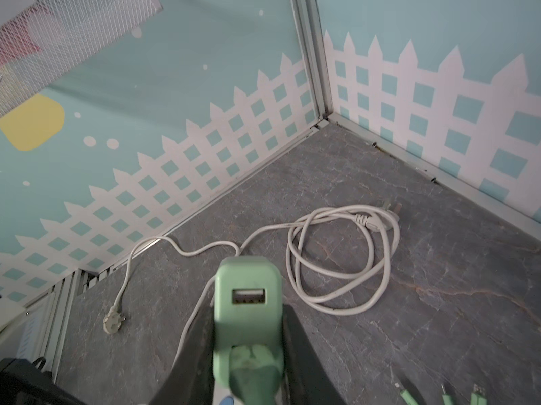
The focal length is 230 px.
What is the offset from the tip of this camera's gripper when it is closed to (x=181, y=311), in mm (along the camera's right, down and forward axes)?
(-142, 126, 283)

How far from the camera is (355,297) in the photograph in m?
0.31

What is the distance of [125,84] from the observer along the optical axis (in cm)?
37.2

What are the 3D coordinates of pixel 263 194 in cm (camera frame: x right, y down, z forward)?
(-1.6, -1.6, 46.9)

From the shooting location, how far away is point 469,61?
10.96 inches

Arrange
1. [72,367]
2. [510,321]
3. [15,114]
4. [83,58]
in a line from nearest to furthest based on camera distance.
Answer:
[83,58] → [510,321] → [15,114] → [72,367]

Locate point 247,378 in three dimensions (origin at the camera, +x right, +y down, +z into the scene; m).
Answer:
(-0.008, 0.056, 0.079)

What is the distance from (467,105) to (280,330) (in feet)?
1.20

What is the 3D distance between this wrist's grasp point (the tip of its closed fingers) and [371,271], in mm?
242

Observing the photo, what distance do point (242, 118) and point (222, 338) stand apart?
1.596ft

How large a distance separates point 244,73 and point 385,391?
50.9cm

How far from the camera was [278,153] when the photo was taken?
1.956 feet

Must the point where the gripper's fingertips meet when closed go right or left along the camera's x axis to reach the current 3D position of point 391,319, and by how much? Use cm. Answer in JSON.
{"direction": "right", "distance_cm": 14.9}

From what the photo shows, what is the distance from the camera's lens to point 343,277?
1.014 ft

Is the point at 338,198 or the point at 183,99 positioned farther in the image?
the point at 183,99

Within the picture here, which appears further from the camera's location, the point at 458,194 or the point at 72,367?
the point at 72,367

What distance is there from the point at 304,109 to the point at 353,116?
0.12 m

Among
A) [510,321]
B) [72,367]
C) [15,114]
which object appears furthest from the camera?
[72,367]

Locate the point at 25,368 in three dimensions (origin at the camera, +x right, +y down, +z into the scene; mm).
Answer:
(-230, 146, 196)

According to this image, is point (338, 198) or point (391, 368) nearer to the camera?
point (391, 368)

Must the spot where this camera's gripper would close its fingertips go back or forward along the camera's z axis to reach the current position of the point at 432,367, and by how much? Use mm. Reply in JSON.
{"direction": "forward", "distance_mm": 158}

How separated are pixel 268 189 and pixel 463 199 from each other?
30.1 centimetres

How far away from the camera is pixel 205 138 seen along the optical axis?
19.63 inches

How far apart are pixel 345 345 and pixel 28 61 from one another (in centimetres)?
45.8

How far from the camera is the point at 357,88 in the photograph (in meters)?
0.46

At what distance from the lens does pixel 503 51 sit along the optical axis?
249 mm

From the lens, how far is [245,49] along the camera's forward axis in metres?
0.43
